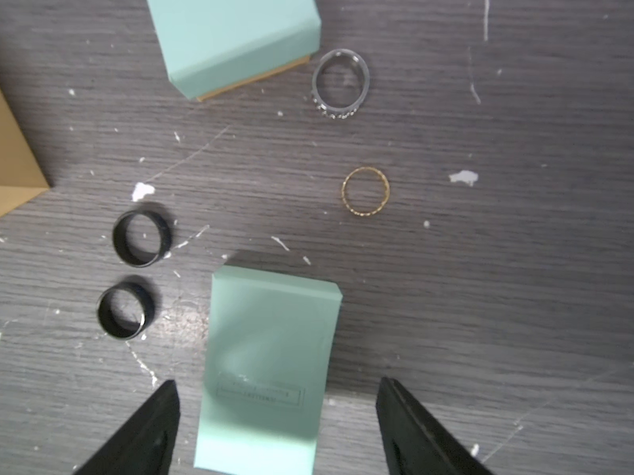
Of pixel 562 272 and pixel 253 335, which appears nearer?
pixel 253 335

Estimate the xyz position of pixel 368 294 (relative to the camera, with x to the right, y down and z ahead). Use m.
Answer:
(0.021, 0.023, 0.117)

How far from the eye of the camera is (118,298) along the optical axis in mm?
113

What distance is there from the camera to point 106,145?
0.11m

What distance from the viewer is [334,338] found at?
0.12 metres

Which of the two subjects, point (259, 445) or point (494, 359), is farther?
point (494, 359)

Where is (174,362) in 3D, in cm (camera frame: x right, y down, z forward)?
(-6.7, 5.5, 11.7)

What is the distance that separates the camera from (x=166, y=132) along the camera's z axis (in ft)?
0.35

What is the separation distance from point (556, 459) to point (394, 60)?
171 mm

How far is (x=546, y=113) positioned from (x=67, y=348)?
0.23m

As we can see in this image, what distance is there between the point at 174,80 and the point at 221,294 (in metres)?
0.07

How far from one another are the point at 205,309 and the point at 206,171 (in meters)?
0.06

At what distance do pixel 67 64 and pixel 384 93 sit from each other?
13.4cm

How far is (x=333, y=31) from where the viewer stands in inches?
4.16

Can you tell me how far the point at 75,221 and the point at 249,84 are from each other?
0.10 meters

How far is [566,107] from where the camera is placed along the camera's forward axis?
112mm

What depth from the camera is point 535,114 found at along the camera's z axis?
11.2 cm

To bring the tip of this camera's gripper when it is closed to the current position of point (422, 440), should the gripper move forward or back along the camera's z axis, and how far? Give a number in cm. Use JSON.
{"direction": "back", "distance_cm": 2.6}

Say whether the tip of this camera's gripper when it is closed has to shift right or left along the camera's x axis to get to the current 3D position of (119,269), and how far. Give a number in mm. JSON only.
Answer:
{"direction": "left", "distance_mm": 80}

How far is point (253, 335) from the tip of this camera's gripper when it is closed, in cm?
2.2

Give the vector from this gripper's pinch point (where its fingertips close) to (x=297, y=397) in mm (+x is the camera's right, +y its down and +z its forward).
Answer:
(3, 4, 3)

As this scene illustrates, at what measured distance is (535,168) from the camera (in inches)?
4.49

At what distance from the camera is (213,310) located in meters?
0.10

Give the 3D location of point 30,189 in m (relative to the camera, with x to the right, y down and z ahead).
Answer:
(-0.121, -0.019, 0.099)
